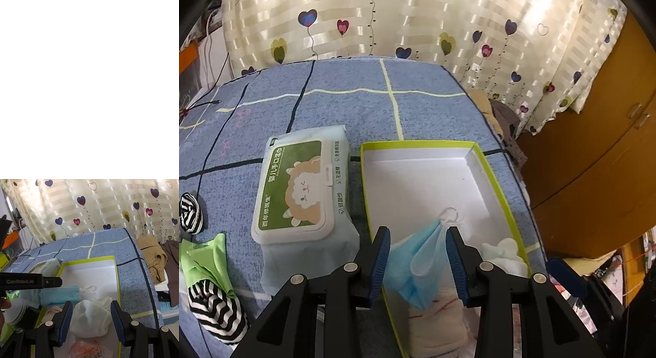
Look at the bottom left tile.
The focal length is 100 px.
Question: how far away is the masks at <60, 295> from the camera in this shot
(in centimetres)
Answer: 20.2

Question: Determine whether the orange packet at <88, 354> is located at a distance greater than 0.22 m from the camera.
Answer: Nope.

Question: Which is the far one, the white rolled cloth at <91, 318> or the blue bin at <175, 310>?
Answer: blue bin

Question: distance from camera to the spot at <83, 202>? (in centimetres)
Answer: 54.2

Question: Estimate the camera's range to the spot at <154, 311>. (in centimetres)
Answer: 14.6

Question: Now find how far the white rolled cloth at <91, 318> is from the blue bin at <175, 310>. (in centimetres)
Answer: 55.9

